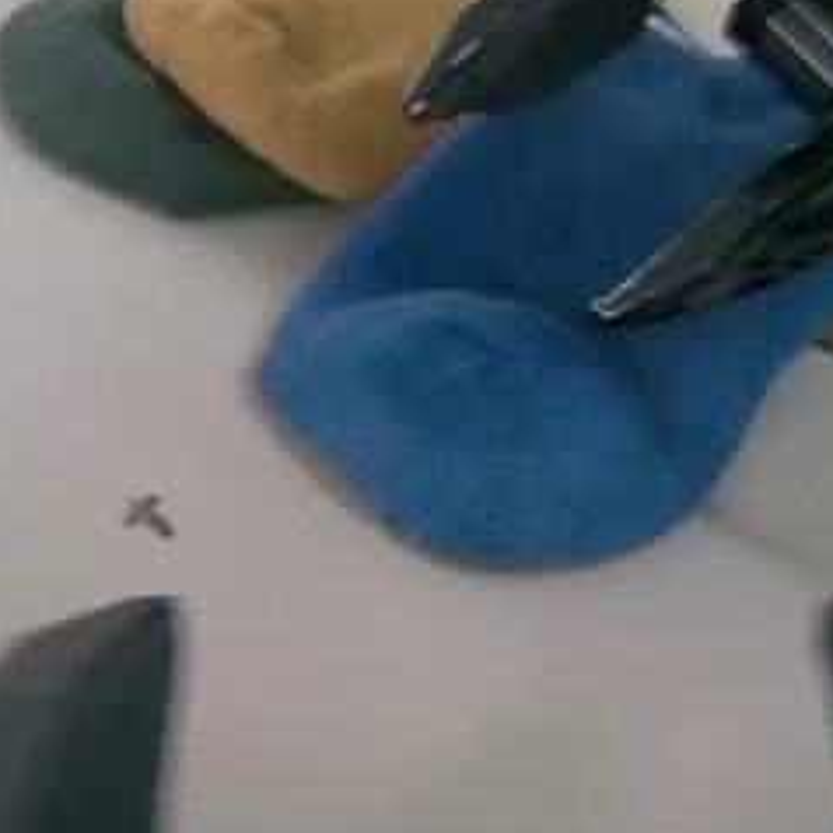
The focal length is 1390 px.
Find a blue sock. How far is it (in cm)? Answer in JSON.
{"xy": [519, 432], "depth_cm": 21.3}
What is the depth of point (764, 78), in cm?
25.6
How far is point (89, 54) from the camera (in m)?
0.256
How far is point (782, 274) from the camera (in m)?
0.221
